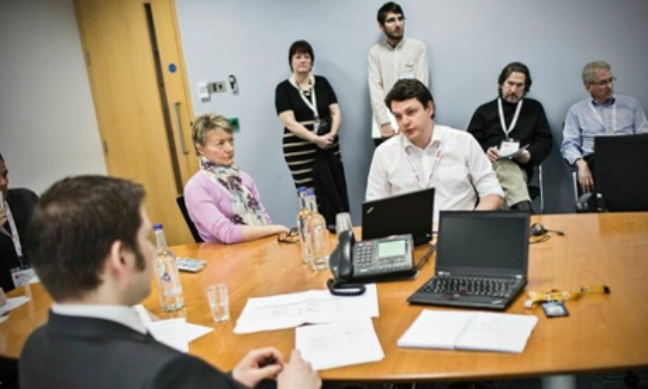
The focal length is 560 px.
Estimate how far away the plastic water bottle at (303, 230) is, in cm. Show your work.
Edges: (304, 187), (304, 261)
True size ≈ 29.5 cm
Size in pixels = 261 - 187 = 74 px
Depth = focal length × true size / size in pixels = 560 × 29.5 / 74 = 223.2 cm
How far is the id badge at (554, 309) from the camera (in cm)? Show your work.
Edges: (543, 310), (566, 308)
True size ≈ 6.4 cm
Size in pixels = √((566 - 543)² + (310 - 308)²) = 23 px
Depth = focal length × true size / size in pixels = 560 × 6.4 / 23 = 155.8 cm
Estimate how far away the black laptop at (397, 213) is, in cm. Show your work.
Edges: (361, 217), (433, 217)
True size ≈ 26.6 cm
Size in pixels = 433 - 361 = 72 px
Depth = focal length × true size / size in pixels = 560 × 26.6 / 72 = 206.9 cm
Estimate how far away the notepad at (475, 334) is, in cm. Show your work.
Edges: (407, 328), (530, 335)
True size ≈ 31.5 cm
Size in pixels = √((530 - 407)² + (335 - 328)²) = 123 px
Depth = focal length × true size / size in pixels = 560 × 31.5 / 123 = 143.4 cm
